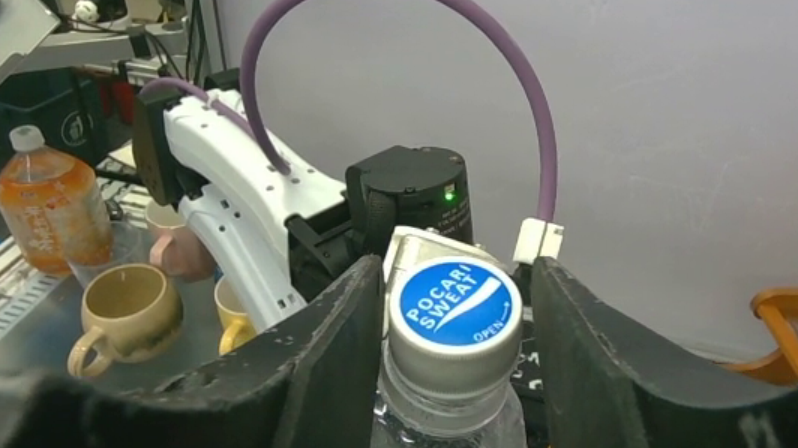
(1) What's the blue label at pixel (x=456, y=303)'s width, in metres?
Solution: 0.024 metres
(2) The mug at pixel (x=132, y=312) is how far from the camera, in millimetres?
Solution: It's roughly 683 millimetres from the lens.
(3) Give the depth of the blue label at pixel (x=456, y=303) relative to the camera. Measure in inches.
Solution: 5.0 inches from the camera.
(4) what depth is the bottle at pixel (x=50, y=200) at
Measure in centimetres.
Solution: 70.0 centimetres or so.
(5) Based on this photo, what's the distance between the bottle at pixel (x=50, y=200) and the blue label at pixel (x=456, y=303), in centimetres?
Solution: ~75.8 centimetres
